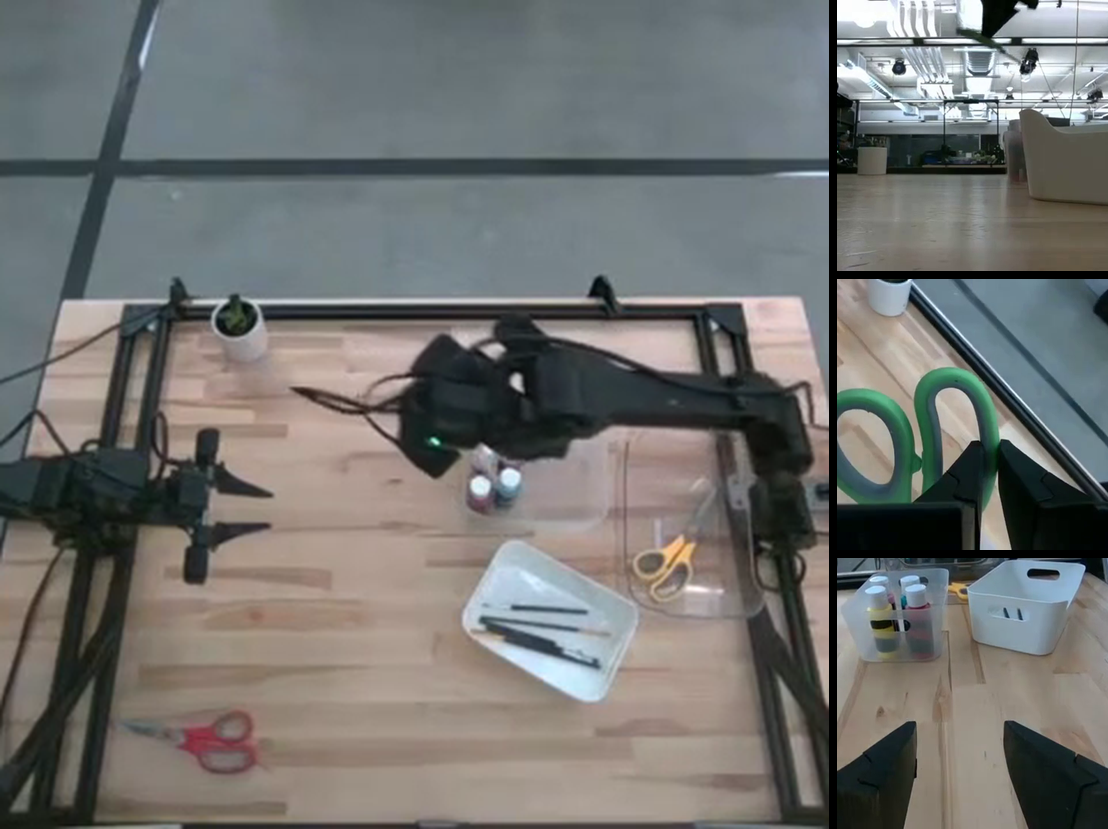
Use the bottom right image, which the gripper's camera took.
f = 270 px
Which vertical adjustment, up or down in the camera picture, aims the jaws straight at the bottles located at (918,620)? Format: JSON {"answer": "up"}
Side of the bottles located at (918,620) with respect to the end effector: left or right? Format: JSON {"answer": "left"}
Compute the distance along the gripper's forward axis from the finger tips to the bottles located at (918,620). Measure in millimetres. Format: JSON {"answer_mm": 256}
